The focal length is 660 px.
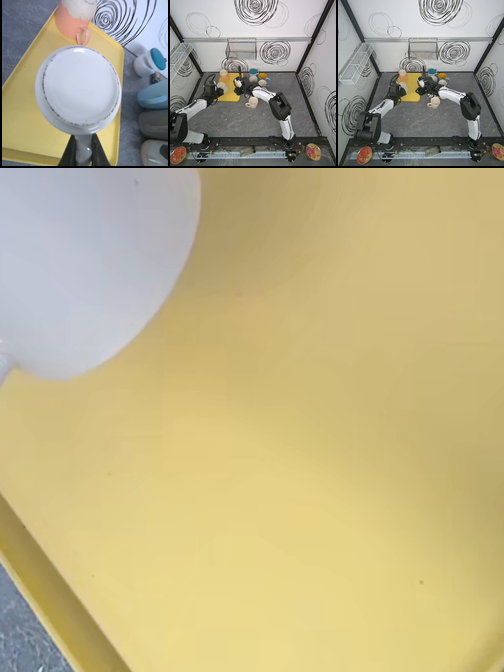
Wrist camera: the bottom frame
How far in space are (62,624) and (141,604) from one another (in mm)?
28

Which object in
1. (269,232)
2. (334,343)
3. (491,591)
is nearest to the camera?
(491,591)

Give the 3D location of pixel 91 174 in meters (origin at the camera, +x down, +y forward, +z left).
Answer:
(-0.054, 0.152, 0.038)

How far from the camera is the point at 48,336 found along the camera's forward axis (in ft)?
0.546

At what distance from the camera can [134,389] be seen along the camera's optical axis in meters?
0.257

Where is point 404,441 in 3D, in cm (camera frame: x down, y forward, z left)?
(0.6, 22.1, -4.9)

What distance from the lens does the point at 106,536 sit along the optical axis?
0.798 ft

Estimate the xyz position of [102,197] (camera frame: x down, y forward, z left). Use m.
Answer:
(-0.050, 0.155, 0.036)

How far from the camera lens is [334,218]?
0.253 metres

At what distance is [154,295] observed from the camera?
172mm

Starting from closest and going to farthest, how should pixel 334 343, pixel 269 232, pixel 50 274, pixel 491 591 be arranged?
pixel 50 274 → pixel 491 591 → pixel 334 343 → pixel 269 232

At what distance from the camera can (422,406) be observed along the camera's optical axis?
0.732 ft

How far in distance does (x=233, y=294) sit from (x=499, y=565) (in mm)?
129

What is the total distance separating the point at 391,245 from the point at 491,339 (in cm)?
4.9

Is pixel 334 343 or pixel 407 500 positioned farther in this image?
pixel 334 343

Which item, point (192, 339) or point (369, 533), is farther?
point (192, 339)

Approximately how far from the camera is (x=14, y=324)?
0.162m

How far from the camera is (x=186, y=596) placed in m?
0.228

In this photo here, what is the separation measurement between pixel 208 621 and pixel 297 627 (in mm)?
31

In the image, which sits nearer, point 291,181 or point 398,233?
point 398,233

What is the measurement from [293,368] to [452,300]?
0.058m

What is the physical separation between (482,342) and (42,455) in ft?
0.555

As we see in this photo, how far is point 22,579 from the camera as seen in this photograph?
9.34 inches
